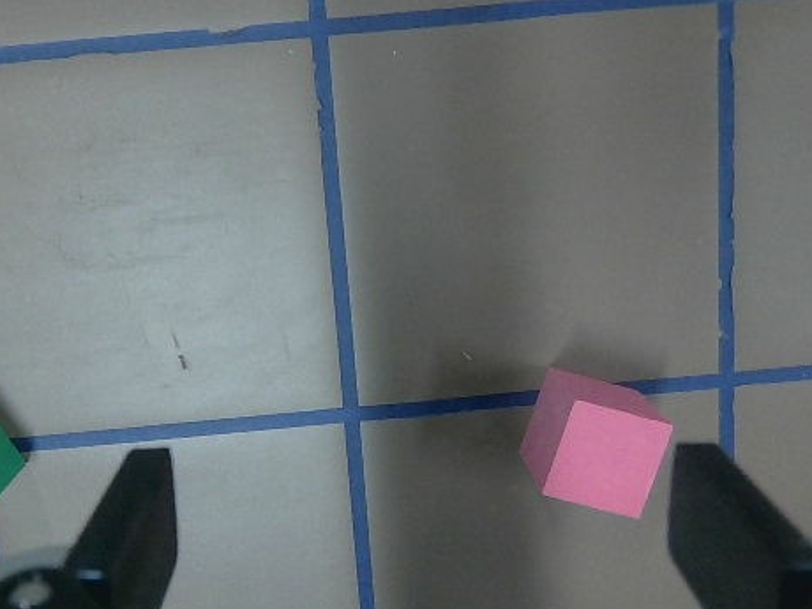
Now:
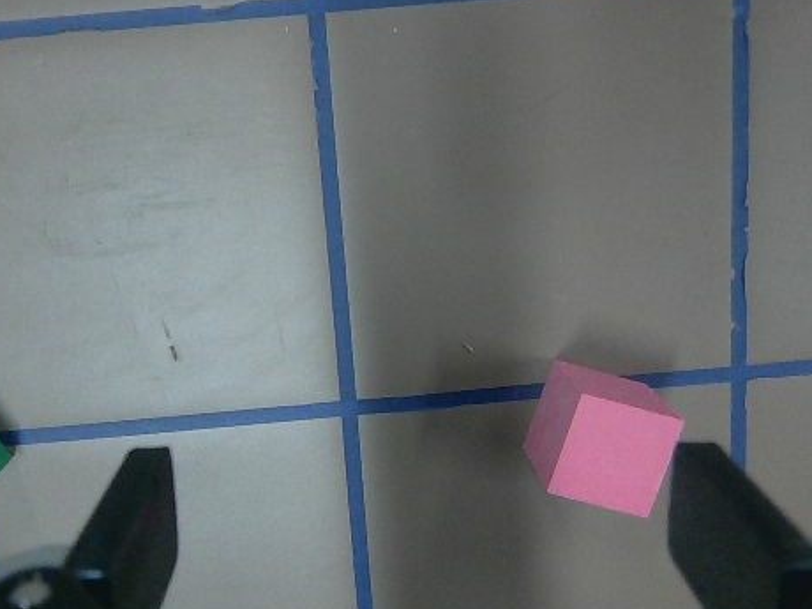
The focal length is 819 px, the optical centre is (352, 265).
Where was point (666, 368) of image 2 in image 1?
[656, 375]
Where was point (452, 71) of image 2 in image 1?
[450, 91]
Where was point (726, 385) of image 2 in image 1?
[714, 392]
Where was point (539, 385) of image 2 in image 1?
[534, 392]
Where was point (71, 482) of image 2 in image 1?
[84, 487]
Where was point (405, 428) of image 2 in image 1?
[405, 433]
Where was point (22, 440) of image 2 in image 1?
[36, 446]
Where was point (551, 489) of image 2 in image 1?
[546, 492]
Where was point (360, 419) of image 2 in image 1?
[362, 425]
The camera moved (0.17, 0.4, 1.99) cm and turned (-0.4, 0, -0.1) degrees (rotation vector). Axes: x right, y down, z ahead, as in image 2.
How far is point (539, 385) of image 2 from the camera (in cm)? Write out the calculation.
Same point in image 1: (534, 392)
Lens distortion: small
Corrected for the turn = (534, 392) rotated by (0.4, 0, 0.1) degrees = (534, 386)
Shift in x = 534 − 539 = -5 px, too small to triangulate
Depth ≈ 49.8 cm
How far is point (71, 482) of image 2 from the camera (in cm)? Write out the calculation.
Same point in image 1: (84, 487)
Lens distortion: small
Corrected for the turn = (84, 487) rotated by (0.4, 0, 0.1) degrees = (84, 480)
Shift in x = 84 − 71 = 13 px
Pixels from centre = 84 − 352 = -268 px
Depth = (focal length × move right − pixels from centre × move ahead) / shift = (819 × 0.17 − (-268) × 1.99) / 13 = (139.23 − (-533.32)) / 13 = 672.55 / 13 = 51.7 cm
